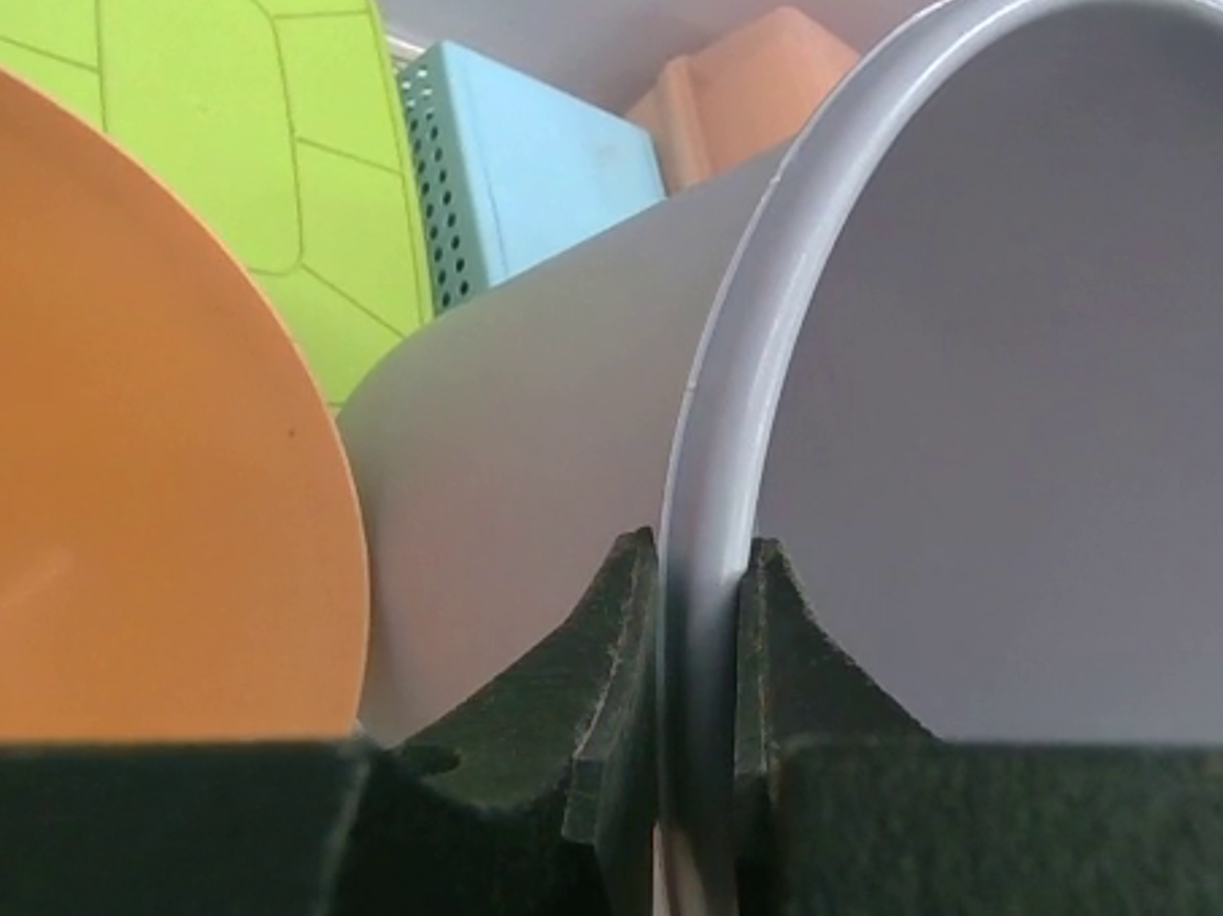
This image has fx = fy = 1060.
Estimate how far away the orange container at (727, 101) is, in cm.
78.0
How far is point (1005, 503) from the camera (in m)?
0.30
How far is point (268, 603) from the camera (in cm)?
26.7
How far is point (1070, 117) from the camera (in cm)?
23.4
